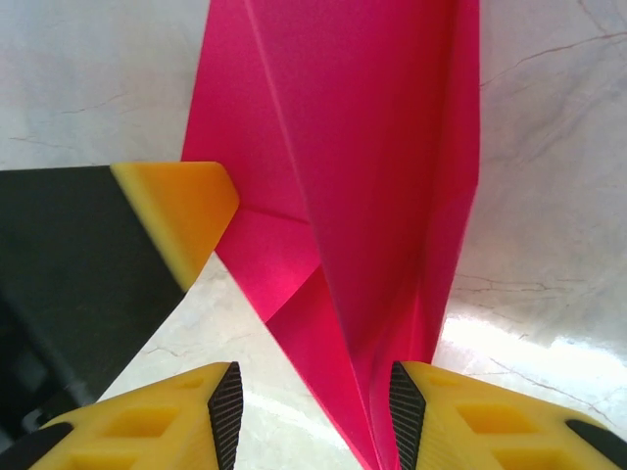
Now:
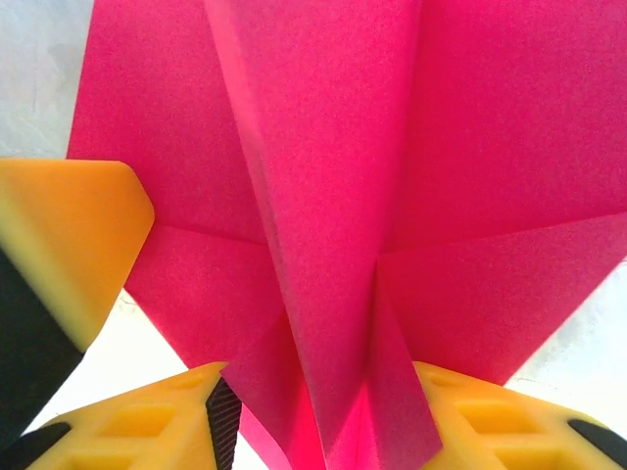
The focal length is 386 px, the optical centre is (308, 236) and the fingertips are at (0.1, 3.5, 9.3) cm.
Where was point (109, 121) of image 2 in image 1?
[209, 132]
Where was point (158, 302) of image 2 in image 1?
[242, 269]
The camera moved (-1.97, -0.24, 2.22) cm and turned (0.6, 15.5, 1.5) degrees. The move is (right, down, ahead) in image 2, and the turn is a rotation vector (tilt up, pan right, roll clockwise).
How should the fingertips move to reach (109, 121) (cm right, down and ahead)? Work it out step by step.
In image 1: (209, 132)
Lens distortion: small
Without the rotation = (209, 132) rotated by (-0.6, -15.5, -1.5) degrees = (84, 129)
Parallax in x = 84 - 109 = -25 px
Pixels from centre = 84 - 308 = -224 px
Depth = (focal length * move right - pixels from centre * move ahead) / parallax = (386 * (-1.97) - (-224) * 2.22) / (-25) = (-760.42 - (-497.28)) / (-25) = -263.14 / (-25) = 10.5 cm
Right of the camera = (x - centre x) * depth / focal length = (109 - 308) * 10.5 / 386 = -5.4 cm
Down from the camera = (y - centre y) * depth / focal length = (121 - 236) * 10.5 / 386 = -3.1 cm
From the fingertips = (right, down, depth) - fingertips = (-5.4, -3.1, 10.5) - (0.1, 3.5, 9.3) = (-5.5, -6.6, 1.2) cm
Between the fingers? no
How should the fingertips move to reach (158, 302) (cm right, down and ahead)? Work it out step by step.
In image 1: (242, 269)
Lens distortion: small
Without the rotation = (242, 269) rotated by (-0.6, -15.5, -1.5) degrees = (127, 280)
Parallax in x = 127 - 158 = -31 px
Pixels from centre = 127 - 308 = -181 px
Depth = (focal length * move right - pixels from centre * move ahead) / parallax = (386 * (-1.97) - (-181) * 2.22) / (-31) = (-760.42 - (-401.82)) / (-31) = -358.6 / (-31) = 11.6 cm
Right of the camera = (x - centre x) * depth / focal length = (158 - 308) * 11.6 / 386 = -4.5 cm
Down from the camera = (y - centre y) * depth / focal length = (302 - 236) * 11.6 / 386 = 2.0 cm
From the fingertips = (right, down, depth) - fingertips = (-4.5, 2.0, 11.6) - (0.1, 3.5, 9.3) = (-4.6, -1.5, 2.3) cm
Between the fingers? no
